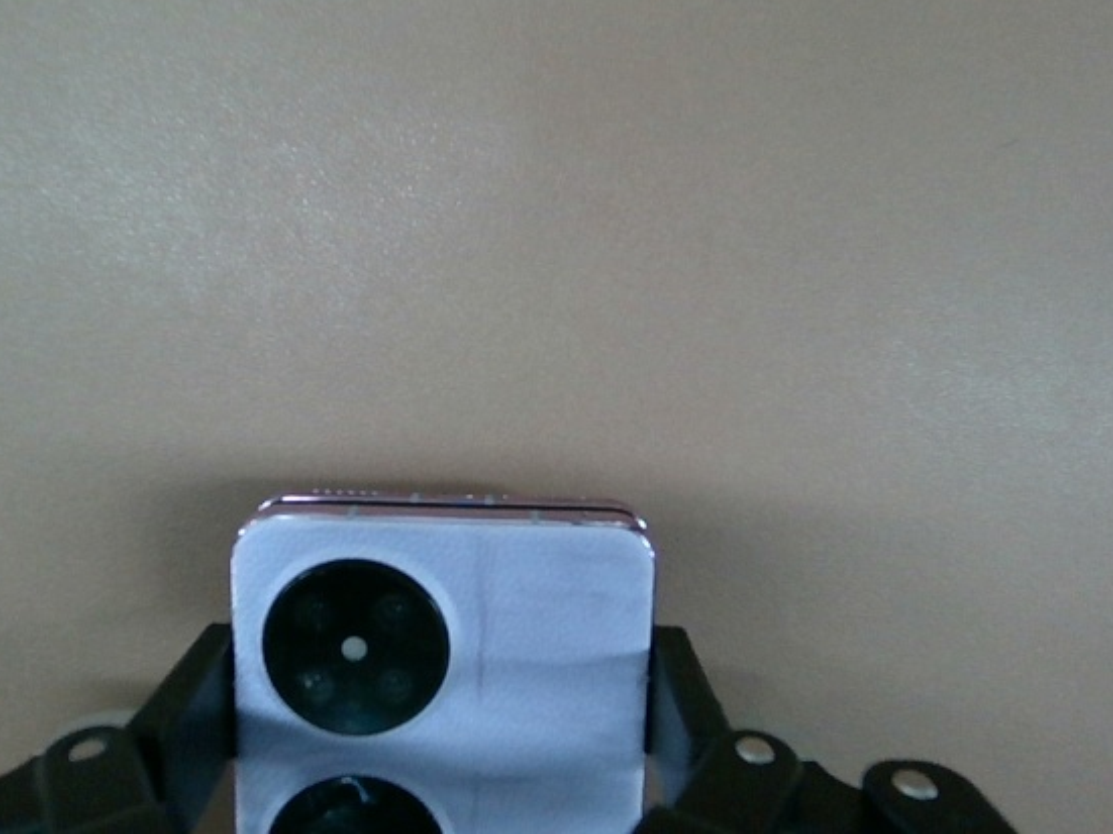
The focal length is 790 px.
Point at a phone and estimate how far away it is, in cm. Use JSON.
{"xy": [441, 653], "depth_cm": 13.1}
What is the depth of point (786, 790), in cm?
10.0
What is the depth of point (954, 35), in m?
0.175
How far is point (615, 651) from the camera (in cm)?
13.3
